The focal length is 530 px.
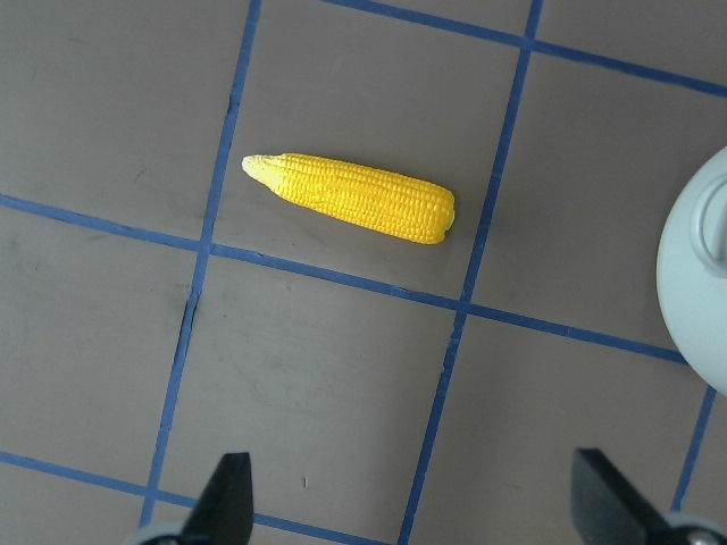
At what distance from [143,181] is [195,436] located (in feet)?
0.784

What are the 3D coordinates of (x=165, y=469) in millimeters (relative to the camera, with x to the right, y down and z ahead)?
(-190, 185, 490)

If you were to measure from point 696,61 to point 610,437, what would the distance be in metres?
0.345

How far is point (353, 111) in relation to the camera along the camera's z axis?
0.466 meters

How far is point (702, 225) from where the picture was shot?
346 millimetres

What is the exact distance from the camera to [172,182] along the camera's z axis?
0.472m

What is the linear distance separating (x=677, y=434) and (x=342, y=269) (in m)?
0.344

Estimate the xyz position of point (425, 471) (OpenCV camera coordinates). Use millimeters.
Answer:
(53, 186, 488)

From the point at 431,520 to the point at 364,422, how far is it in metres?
0.112

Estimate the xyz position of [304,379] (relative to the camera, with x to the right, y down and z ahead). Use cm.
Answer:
(-5.8, 10.0, 48.3)

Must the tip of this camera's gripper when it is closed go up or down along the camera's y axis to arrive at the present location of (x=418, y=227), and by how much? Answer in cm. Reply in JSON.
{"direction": "up", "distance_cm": 9.4}

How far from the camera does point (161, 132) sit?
46.9 centimetres

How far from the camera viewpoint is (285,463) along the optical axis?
0.489 m

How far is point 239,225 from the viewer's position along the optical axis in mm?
474

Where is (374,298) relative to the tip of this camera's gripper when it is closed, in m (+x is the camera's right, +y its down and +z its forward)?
(-0.007, -0.034, 0.317)

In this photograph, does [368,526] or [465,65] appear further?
[368,526]

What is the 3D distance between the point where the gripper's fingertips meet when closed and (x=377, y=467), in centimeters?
35.0

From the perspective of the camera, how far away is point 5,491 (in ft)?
1.619

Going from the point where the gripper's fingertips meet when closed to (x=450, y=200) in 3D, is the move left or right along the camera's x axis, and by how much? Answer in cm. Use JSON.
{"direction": "right", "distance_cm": 5.6}

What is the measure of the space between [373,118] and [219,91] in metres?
0.138

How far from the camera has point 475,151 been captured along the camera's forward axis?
1.533 ft

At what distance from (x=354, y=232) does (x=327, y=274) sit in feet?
0.149

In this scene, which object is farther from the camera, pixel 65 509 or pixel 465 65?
pixel 65 509

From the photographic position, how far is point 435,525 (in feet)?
1.612
